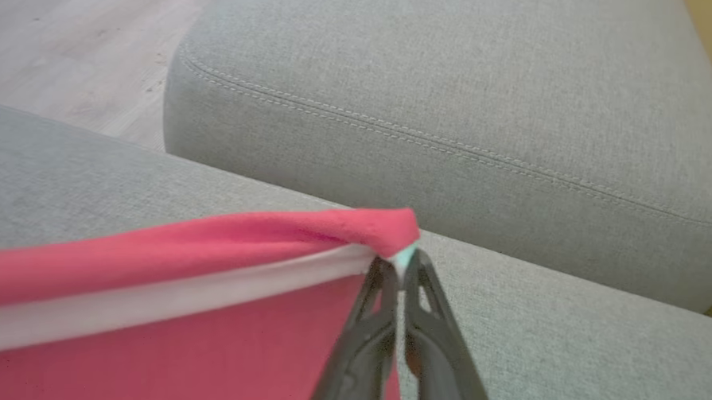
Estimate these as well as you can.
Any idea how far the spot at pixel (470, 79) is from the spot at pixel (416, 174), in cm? 9.3 cm
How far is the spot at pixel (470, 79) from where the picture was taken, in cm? 32.6 cm
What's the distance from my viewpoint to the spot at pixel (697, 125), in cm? 33.0 cm
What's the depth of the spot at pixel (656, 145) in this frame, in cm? 30.2 cm
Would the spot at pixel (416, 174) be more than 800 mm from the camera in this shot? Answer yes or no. no
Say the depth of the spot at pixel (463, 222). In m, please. 0.311 m
